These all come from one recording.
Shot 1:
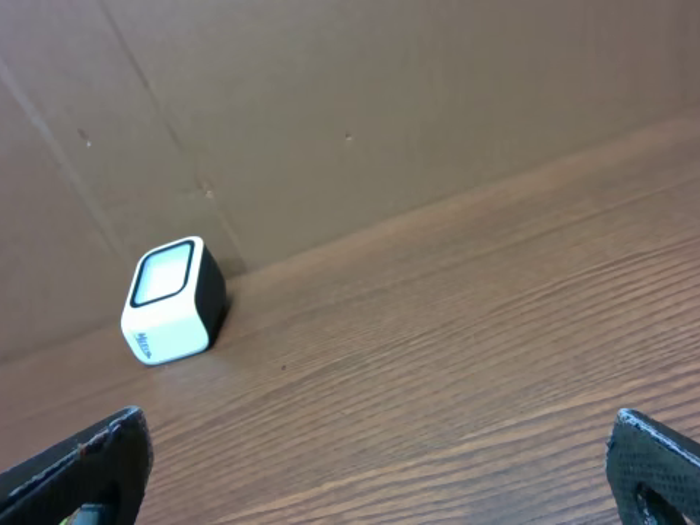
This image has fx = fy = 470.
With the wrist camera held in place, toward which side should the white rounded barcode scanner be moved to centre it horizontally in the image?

right

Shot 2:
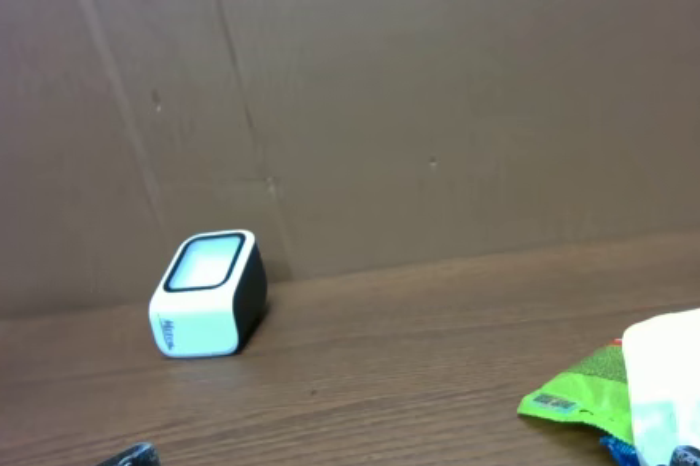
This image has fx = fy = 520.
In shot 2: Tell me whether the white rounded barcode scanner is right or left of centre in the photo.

left

